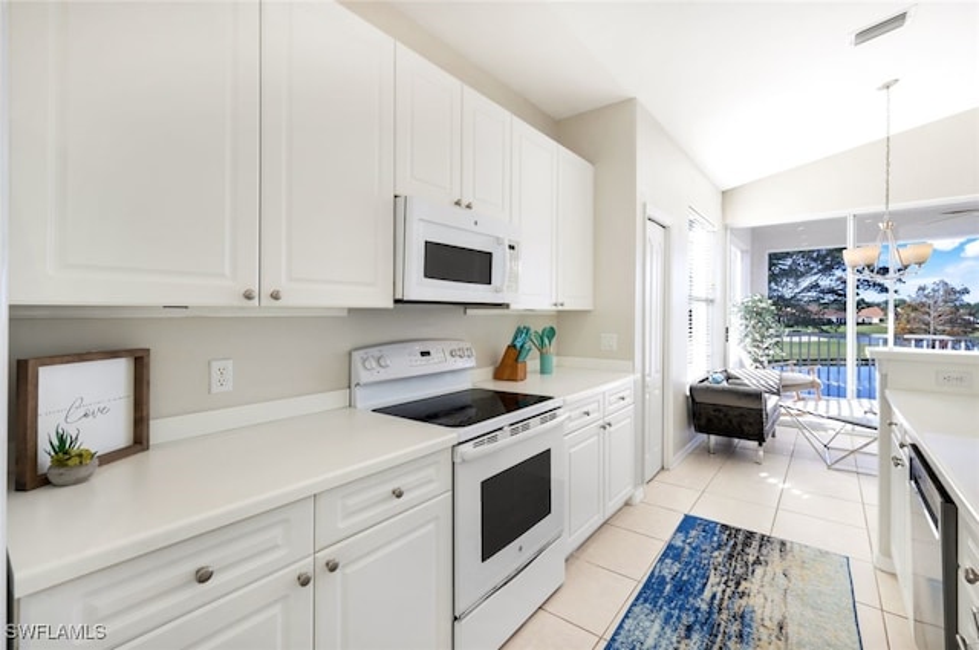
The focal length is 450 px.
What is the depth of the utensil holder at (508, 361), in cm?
271.1
